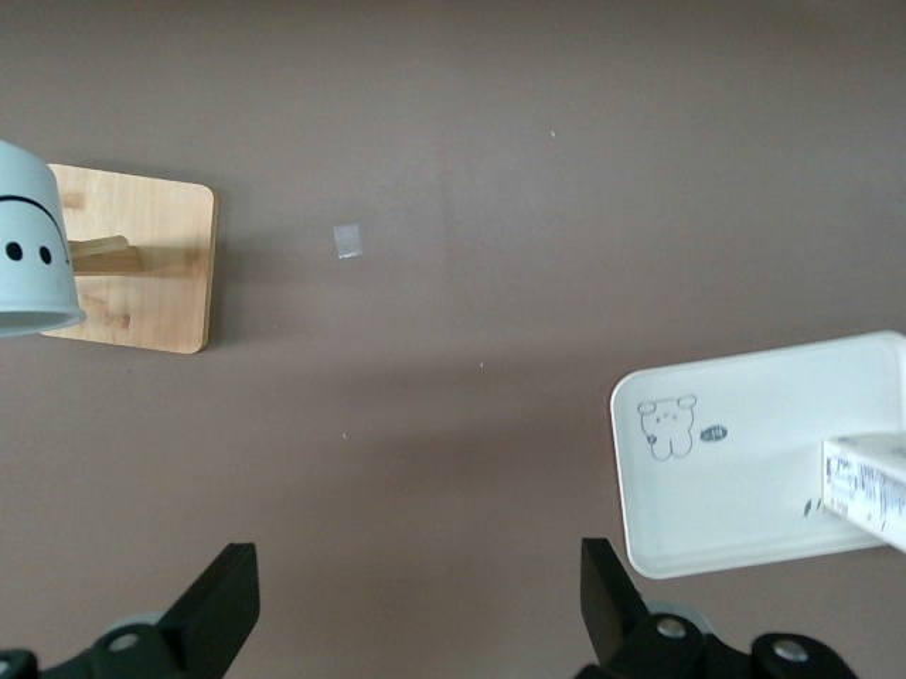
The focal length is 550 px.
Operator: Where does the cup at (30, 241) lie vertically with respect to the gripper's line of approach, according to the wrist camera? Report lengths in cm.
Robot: up 10.4 centimetres
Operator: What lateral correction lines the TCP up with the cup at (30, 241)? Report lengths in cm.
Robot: left 19.8 centimetres
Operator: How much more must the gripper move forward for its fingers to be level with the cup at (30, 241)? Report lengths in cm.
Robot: 11.0 centimetres
